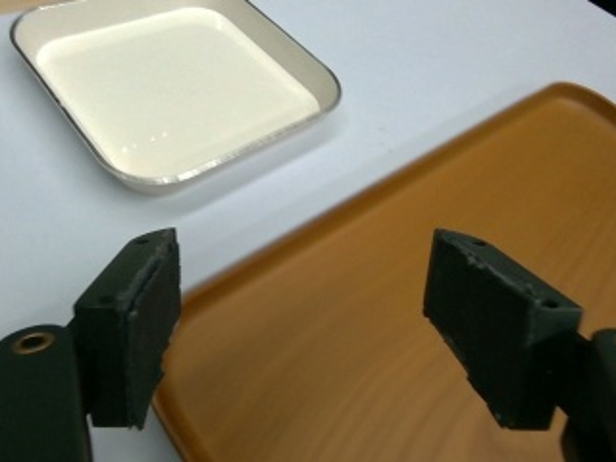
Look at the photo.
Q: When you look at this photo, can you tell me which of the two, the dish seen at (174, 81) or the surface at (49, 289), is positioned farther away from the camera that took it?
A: the dish seen at (174, 81)
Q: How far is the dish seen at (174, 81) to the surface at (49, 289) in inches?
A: 5.8 in
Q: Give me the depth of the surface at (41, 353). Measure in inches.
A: 2.4 in
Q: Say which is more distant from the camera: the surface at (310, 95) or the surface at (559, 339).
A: the surface at (310, 95)
